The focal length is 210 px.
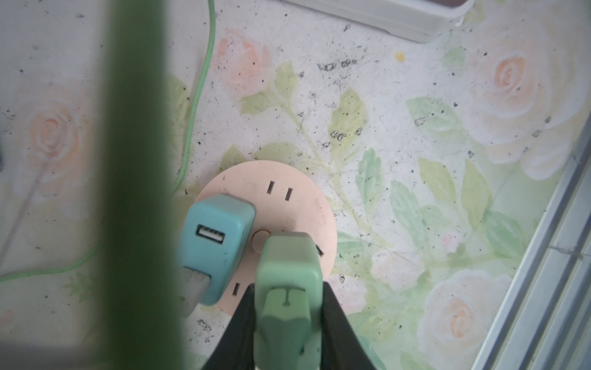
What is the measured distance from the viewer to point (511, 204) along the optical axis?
6.93 inches

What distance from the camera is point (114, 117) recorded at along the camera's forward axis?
0.521ft

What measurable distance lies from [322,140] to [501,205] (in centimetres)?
16.1

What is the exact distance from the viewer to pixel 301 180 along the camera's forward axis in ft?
0.446

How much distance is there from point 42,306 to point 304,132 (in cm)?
23.7

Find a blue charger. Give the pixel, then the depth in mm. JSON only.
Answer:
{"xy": [214, 243], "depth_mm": 92}

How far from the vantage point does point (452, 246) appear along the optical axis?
0.174 metres

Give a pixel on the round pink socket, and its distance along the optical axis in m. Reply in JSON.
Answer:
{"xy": [300, 205], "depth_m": 0.136}

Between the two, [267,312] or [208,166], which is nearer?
[267,312]

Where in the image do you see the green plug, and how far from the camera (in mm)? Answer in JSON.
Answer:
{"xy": [288, 266], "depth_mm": 75}

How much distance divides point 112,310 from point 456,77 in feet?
1.070

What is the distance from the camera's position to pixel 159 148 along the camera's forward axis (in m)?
0.161

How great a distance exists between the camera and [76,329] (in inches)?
6.27

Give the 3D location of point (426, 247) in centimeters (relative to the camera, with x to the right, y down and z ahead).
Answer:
(11.5, 5.4, 17.2)

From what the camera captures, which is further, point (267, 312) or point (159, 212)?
point (159, 212)

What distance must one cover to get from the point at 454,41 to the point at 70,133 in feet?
1.027

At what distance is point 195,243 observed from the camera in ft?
0.300

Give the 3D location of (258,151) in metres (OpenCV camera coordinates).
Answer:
(-0.024, -0.019, 0.165)

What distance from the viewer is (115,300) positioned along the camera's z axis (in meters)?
0.160
